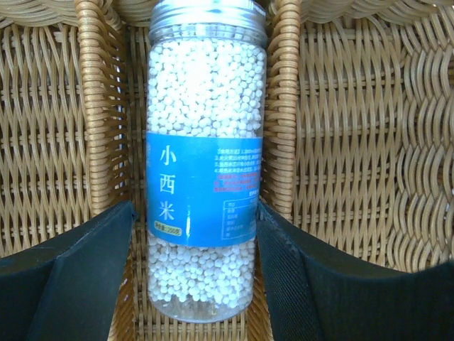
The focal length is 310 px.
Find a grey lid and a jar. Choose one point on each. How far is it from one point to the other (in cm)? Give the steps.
Grey lid: at (240, 13), depth ~ 12.7 cm
Jar: at (206, 81), depth ~ 13.0 cm
Gap in the image plane ~ 3.1 cm
Depth gap = 13.0 - 12.7 = 0.3 cm
Total distance = sqrt(gap in the image plane**2 + depth gap**2) = sqrt(3.1**2 + 0.3**2) = 3.1 cm
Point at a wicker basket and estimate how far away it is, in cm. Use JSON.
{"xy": [27, 72], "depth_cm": 18.2}
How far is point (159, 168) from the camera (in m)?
0.141
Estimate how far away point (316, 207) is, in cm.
19.9
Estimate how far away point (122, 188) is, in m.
0.172
